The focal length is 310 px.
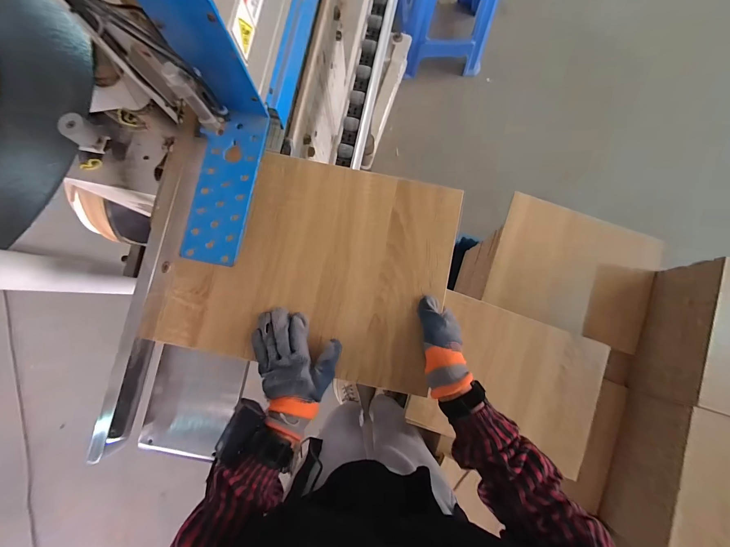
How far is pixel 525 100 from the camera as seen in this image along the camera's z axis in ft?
4.026

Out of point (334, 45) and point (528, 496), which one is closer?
point (528, 496)

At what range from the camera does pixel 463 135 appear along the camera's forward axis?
1.369 metres

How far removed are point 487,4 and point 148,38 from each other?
1.318 meters

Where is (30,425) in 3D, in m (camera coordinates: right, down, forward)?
(-1.335, 0.608, 1.228)

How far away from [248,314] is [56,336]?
1.386 m

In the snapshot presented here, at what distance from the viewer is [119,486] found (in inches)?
48.04

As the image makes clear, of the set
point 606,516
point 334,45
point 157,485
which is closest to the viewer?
point 334,45

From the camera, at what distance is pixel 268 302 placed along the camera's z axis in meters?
0.484

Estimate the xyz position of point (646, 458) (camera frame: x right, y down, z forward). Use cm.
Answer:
(64.2, 42.2, 70.1)

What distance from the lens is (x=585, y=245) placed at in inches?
33.44

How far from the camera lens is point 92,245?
3.740ft

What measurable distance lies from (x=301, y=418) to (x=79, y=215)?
3.614 feet

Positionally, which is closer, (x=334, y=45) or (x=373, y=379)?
(x=373, y=379)

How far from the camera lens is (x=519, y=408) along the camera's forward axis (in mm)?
746

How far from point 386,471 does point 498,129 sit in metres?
1.271

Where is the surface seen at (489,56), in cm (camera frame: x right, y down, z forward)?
(58.3, -101.9, 144.3)

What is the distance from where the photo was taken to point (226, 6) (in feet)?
0.995

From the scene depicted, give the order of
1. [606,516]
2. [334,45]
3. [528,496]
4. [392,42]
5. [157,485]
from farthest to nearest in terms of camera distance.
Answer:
[157,485] → [392,42] → [606,516] → [334,45] → [528,496]

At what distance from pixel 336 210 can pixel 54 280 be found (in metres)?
0.493

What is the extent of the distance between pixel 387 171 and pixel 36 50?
1.160 metres

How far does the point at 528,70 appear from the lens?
131.5cm

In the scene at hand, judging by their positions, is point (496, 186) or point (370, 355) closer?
point (370, 355)
